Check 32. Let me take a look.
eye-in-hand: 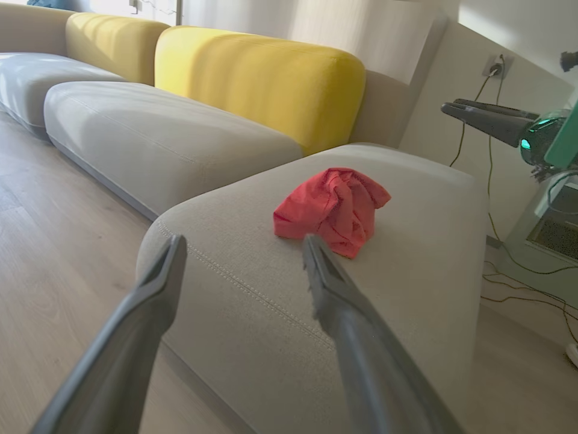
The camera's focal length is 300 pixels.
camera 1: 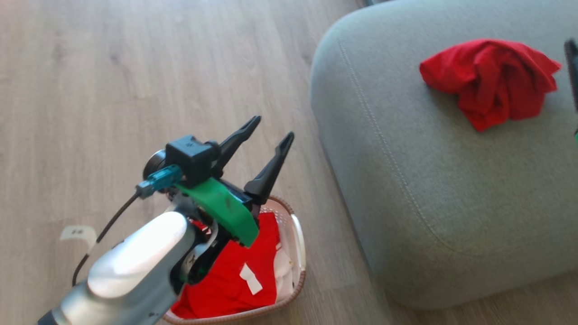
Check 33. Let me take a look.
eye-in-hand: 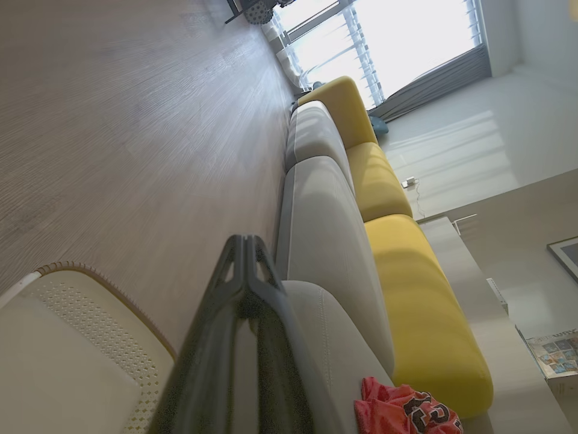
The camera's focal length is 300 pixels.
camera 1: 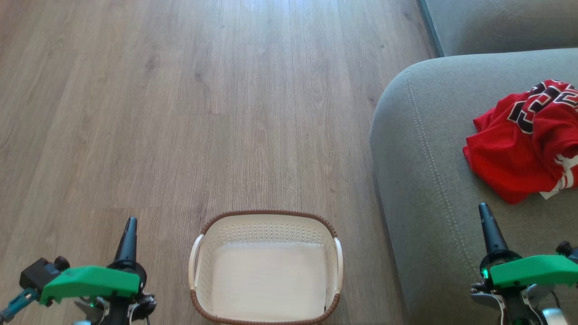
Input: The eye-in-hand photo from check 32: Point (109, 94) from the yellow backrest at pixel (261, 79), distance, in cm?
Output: The distance is about 63.0 centimetres.
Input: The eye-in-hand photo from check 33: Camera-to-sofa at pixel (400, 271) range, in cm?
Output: That's 165.1 centimetres.
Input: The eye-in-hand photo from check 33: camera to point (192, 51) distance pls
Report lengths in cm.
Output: Depth: 129.0 centimetres.
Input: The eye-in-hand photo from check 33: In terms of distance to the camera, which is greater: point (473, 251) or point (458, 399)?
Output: Looks like point (473, 251).
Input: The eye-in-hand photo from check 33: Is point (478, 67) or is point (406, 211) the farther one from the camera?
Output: It would be point (478, 67).
